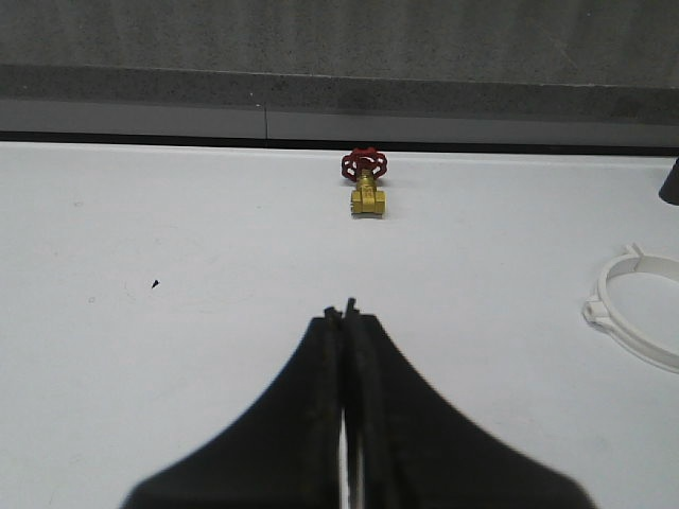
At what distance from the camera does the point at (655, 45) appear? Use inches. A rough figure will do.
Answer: roughly 28 in
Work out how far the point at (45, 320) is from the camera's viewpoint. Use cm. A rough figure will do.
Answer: roughly 43 cm
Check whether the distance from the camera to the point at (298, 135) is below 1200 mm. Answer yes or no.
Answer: yes
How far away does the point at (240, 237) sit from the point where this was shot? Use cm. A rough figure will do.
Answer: roughly 52 cm
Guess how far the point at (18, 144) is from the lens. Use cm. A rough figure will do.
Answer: roughly 62 cm
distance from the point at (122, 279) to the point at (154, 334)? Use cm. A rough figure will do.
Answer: roughly 7 cm
